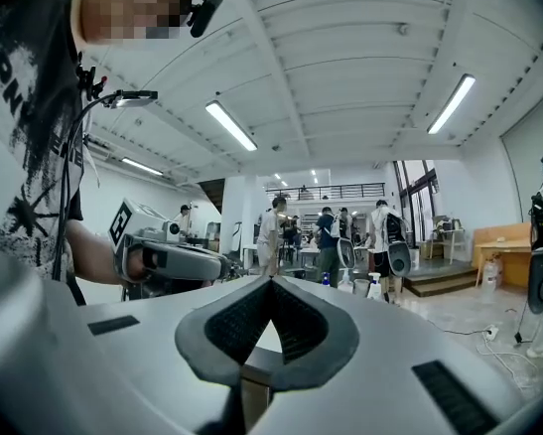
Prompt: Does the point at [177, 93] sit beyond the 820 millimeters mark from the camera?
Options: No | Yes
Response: Yes

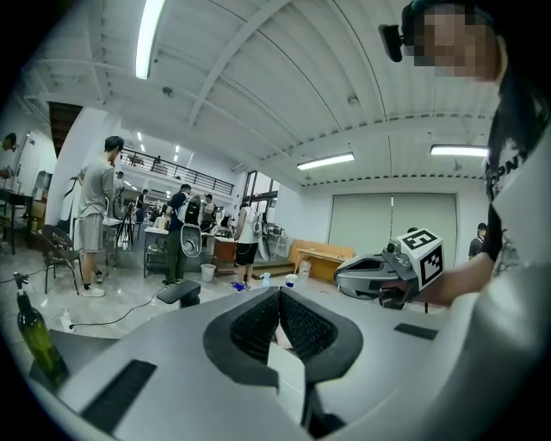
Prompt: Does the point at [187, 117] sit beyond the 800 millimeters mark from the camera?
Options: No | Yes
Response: Yes

